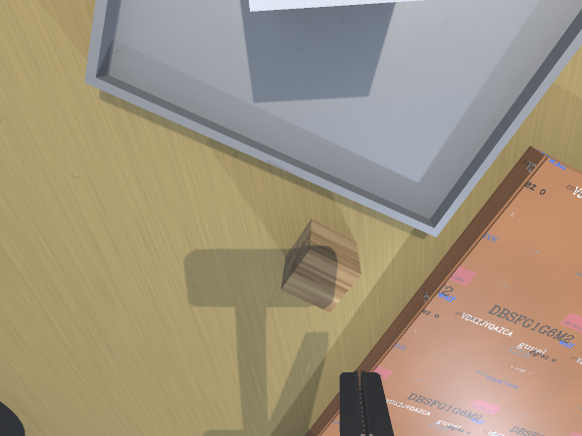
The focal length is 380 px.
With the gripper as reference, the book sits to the right.
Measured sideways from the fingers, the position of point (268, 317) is 3.8 cm left.
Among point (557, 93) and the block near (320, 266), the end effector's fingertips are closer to the block near (320, 266).
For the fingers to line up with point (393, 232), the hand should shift 2.1 cm right.
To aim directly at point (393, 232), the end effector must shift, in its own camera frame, up.
